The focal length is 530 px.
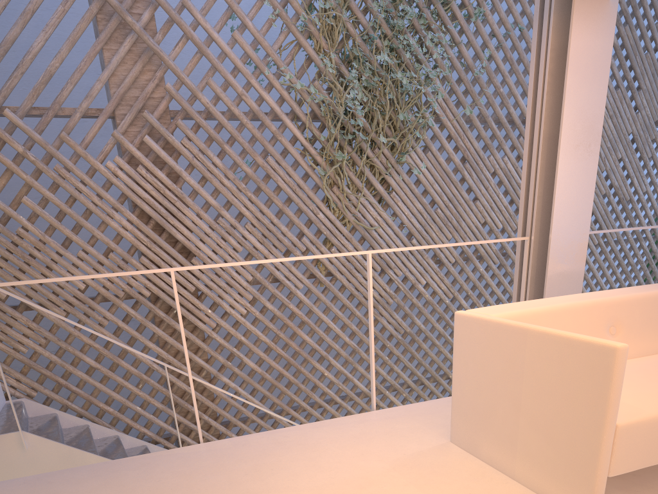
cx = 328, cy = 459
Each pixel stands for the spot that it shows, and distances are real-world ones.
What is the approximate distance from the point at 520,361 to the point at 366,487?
0.43 m

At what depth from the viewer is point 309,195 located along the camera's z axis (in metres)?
2.80

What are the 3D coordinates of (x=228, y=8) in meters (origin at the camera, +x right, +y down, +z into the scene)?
(-0.46, -2.06, 2.41)

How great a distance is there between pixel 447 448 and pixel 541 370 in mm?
392

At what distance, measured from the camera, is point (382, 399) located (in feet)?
11.6

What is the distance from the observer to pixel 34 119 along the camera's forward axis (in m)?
3.40

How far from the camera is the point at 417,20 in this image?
2.75 metres

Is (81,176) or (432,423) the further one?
(81,176)

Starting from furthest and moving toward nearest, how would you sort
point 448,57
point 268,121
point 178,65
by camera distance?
point 178,65
point 448,57
point 268,121

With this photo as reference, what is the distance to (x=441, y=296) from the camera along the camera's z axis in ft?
11.2

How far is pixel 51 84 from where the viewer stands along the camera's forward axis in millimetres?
3372

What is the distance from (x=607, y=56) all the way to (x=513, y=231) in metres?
2.18

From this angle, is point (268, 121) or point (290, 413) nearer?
point (268, 121)

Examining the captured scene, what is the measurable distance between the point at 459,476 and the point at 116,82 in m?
2.37

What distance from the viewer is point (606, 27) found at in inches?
57.0

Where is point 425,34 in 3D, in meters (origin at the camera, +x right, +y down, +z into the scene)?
(0.51, -2.25, 2.79)

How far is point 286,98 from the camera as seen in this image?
259 cm

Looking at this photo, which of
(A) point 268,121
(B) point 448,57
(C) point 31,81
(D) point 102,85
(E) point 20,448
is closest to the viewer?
(E) point 20,448

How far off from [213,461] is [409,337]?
12.6 ft

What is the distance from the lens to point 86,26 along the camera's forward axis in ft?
7.24

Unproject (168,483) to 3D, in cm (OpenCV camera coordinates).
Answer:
(-40, 6, 132)

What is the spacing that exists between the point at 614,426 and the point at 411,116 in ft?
8.14

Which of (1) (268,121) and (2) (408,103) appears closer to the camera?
(1) (268,121)
